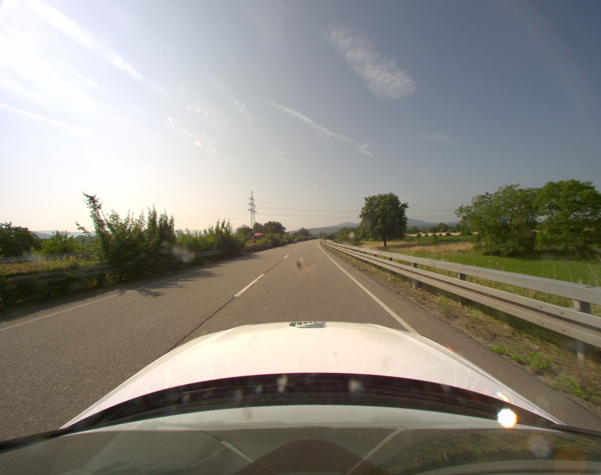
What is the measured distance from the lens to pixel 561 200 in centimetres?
2952

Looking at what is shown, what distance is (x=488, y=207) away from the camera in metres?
37.9

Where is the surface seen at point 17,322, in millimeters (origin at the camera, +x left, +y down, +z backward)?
(5877, 1734, -4600)

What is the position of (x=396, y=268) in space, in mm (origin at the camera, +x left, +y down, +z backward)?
(-2941, 1030, -7228)

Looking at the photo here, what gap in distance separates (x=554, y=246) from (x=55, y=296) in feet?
203

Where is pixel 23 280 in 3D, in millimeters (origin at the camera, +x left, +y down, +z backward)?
(7134, 1118, -5712)

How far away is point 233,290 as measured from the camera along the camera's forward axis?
6893mm

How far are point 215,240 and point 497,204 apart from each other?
4467 centimetres

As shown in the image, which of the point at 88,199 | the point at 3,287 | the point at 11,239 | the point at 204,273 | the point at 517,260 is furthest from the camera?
the point at 11,239

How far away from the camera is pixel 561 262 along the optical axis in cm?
3117

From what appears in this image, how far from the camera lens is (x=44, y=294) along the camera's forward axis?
619 cm

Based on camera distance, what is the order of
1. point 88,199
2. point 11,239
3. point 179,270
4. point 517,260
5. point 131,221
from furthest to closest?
point 11,239
point 517,260
point 179,270
point 131,221
point 88,199

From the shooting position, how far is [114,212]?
9.65 m

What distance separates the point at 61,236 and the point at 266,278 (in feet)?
100

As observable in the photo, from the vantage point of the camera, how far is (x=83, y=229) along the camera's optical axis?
7.89m

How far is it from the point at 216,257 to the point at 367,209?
55017 millimetres

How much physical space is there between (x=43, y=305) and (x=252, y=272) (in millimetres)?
6510

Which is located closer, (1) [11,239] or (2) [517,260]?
(2) [517,260]

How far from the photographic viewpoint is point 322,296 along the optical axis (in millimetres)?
6099

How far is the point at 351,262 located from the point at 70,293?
12.5 metres

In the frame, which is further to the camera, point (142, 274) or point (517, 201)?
point (517, 201)

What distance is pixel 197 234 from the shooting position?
15.0 m

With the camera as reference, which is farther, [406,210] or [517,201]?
[406,210]
